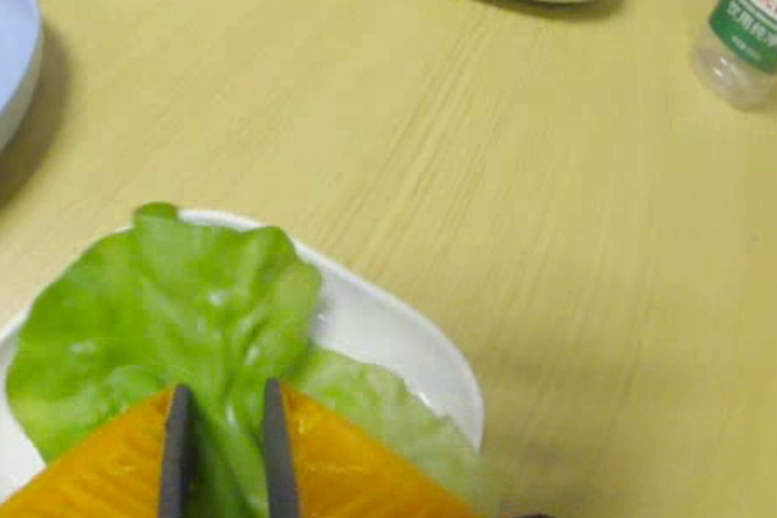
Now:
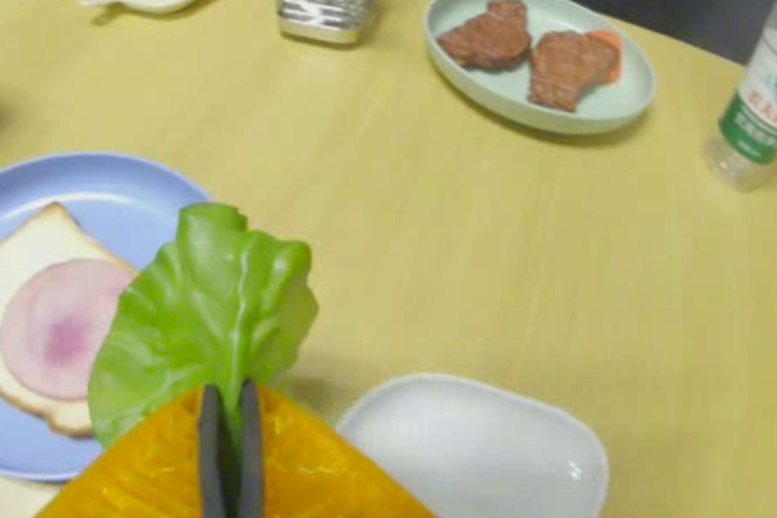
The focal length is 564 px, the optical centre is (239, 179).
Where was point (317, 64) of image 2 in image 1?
out of view
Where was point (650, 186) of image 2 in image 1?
[611, 65]
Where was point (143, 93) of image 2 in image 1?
out of view
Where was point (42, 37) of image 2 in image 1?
out of view
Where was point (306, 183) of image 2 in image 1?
[171, 12]
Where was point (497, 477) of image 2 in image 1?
hidden
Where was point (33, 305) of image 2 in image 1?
out of view
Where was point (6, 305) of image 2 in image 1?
out of view
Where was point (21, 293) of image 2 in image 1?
out of view
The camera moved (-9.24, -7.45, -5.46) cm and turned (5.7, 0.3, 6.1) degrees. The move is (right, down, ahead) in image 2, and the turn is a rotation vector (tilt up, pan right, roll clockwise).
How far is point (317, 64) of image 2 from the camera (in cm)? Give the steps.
Match in image 1: out of view, so can't triangulate
Depth by eye ≈ 45.3 cm
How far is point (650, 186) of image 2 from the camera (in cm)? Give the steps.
Match in image 1: (611, 65)
Lens distortion: too large to triangulate
Depth by eye ≈ 32.4 cm
